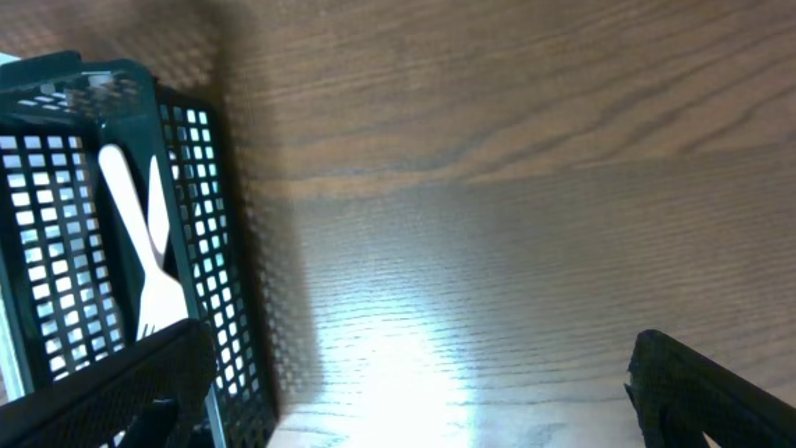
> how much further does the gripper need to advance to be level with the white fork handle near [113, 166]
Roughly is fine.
~24 centimeters
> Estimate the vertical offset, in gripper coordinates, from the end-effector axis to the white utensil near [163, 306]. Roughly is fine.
Down 14 centimeters
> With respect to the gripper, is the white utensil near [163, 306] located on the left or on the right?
Left
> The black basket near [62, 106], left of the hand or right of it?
Left
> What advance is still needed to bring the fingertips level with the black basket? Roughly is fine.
~22 centimeters
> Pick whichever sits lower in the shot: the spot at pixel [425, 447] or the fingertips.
The spot at pixel [425, 447]
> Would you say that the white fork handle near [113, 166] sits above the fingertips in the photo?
Yes
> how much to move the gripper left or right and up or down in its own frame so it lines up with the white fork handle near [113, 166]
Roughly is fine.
Left 23 centimeters, down 5 centimeters
